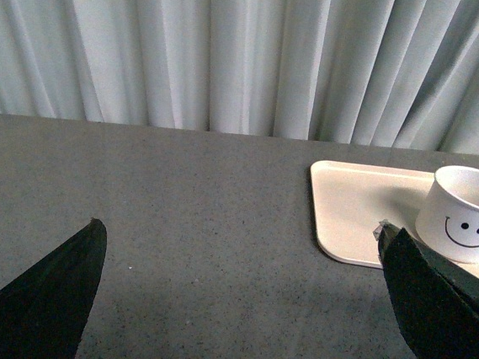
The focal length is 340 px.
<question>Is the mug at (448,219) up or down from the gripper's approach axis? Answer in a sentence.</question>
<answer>To aim directly at the mug at (448,219), the end effector must shift, in its own frame, down.</answer>
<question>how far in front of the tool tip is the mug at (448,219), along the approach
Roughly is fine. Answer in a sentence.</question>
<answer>Counting only the direction the gripper points, the mug at (448,219) is ahead of the jaw tips by 21 cm.</answer>
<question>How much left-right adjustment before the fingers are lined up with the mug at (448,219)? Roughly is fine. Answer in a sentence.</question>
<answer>Laterally, the mug at (448,219) lies away from the gripper tips by 26 cm right.</answer>
